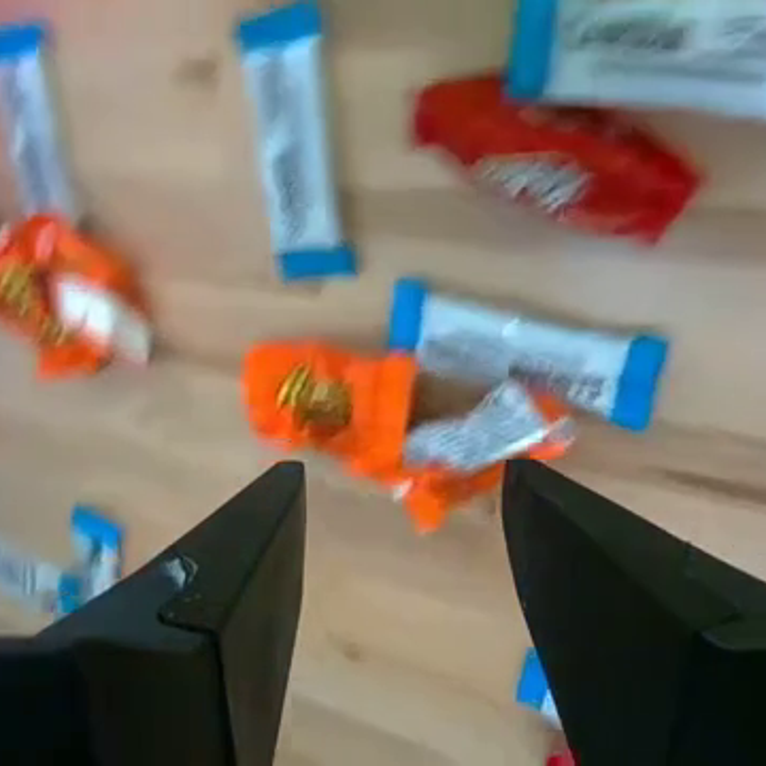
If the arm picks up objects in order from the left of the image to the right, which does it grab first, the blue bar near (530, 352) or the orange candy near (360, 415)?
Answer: The orange candy.
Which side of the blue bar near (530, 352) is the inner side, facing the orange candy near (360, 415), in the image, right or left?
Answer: Left.
